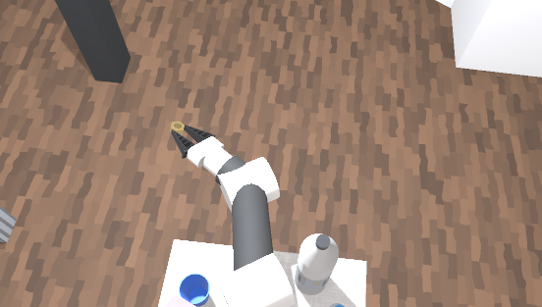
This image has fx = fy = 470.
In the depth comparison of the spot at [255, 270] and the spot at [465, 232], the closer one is the spot at [255, 270].
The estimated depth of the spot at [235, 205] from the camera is 1048 mm.
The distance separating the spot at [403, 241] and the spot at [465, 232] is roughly 319 mm.
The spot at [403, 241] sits 2198 mm from the camera.
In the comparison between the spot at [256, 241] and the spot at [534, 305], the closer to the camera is the spot at [256, 241].
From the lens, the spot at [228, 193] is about 1066 mm away.
